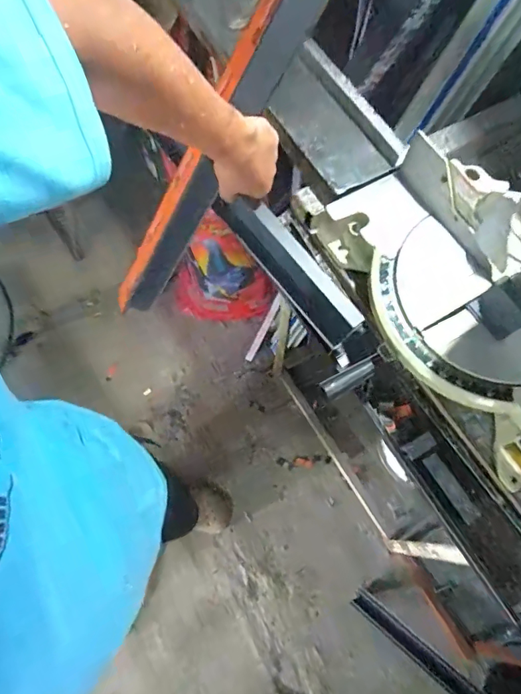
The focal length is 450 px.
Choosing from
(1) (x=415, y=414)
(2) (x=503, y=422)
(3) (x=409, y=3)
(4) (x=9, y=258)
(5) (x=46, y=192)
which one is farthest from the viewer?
(4) (x=9, y=258)

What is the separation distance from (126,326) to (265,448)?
2.079ft

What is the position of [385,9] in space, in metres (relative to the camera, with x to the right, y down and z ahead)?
(0.224, -0.603, 0.809)

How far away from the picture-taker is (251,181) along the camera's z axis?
0.540 meters

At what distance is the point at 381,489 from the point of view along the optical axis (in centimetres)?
140.6

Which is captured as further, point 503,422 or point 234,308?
point 234,308

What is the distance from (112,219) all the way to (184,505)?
3.196ft

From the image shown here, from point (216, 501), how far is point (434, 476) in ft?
2.970

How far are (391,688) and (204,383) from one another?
1003mm

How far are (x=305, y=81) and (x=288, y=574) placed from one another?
121.0 centimetres

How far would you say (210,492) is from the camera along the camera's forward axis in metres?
1.368

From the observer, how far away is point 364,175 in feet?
2.231

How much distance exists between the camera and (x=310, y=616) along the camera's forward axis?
1.242 metres

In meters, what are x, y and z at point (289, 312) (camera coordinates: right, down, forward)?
(0.092, -0.107, 1.385)

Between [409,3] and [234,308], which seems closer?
[409,3]

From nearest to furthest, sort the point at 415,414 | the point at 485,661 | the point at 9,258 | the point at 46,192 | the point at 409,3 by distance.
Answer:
the point at 46,192 < the point at 415,414 < the point at 409,3 < the point at 485,661 < the point at 9,258

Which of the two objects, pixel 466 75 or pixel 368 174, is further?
pixel 466 75

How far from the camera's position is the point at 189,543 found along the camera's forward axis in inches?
51.55

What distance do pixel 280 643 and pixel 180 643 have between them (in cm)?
26.9

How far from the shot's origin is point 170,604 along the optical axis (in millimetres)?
1247

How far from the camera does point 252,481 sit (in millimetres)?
1375

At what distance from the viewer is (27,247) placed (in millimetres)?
1426

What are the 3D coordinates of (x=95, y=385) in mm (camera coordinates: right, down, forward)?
(-529, 126, 1488)
